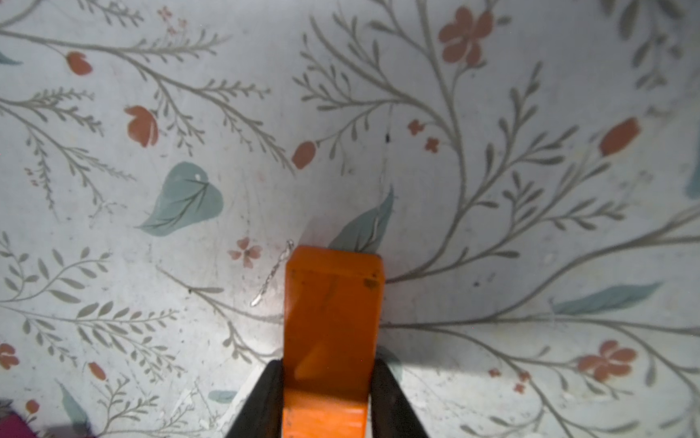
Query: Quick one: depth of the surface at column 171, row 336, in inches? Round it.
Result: 4 in
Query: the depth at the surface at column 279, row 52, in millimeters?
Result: 75 mm
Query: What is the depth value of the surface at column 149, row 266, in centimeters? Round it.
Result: 10 cm
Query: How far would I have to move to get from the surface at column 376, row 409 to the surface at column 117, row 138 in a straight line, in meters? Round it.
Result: 0.11 m
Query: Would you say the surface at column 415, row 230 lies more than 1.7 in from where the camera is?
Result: yes
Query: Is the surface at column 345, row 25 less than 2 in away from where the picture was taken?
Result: no
